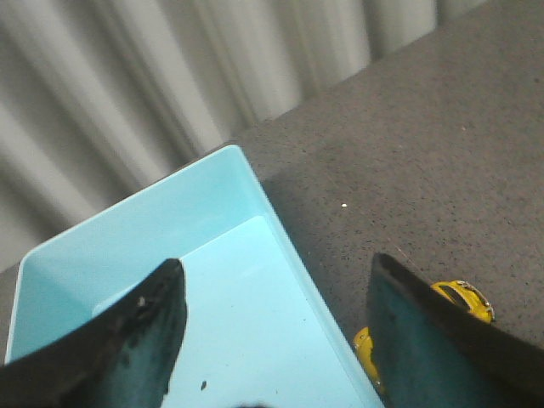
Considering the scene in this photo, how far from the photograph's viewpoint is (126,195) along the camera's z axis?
639 millimetres

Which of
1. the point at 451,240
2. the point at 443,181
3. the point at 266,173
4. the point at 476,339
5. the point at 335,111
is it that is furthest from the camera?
the point at 335,111

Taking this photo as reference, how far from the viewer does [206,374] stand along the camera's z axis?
365 mm

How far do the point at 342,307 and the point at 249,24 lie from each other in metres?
0.368

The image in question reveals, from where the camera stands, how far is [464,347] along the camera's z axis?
68 millimetres

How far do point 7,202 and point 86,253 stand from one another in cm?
20.4

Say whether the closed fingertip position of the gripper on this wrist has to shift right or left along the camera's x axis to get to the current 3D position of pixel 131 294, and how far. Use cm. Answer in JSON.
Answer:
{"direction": "left", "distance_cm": 2.9}

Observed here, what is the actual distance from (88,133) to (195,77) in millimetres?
165

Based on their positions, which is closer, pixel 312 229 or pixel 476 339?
pixel 476 339

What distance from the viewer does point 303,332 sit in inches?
14.30

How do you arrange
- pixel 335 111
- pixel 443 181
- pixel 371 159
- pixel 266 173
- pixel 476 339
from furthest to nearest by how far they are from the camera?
pixel 335 111, pixel 266 173, pixel 371 159, pixel 443 181, pixel 476 339

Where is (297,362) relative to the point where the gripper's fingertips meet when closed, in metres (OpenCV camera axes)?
(0.021, 0.111, 0.231)

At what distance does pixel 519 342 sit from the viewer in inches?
2.79

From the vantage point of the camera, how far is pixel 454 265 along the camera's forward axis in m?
0.376

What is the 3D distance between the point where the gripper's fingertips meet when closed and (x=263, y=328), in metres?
0.278

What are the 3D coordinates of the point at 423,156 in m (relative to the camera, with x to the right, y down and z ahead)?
(0.173, -0.035, 0.481)

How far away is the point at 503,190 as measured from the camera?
0.417 m

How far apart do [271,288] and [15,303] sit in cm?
22.4

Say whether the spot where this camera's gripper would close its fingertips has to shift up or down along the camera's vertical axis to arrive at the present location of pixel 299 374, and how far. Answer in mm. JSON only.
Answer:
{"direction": "down", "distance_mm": 118}

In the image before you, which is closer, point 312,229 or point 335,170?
point 312,229

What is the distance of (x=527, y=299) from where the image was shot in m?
0.336

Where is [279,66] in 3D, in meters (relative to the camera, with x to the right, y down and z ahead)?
(0.009, -0.166, 0.578)

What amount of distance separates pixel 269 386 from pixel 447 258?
0.192 metres

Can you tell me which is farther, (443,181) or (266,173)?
(266,173)

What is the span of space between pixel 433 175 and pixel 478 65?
0.216 metres

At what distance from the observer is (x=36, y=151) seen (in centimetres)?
51.7

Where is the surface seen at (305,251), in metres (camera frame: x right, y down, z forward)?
(0.034, 0.067, 0.438)
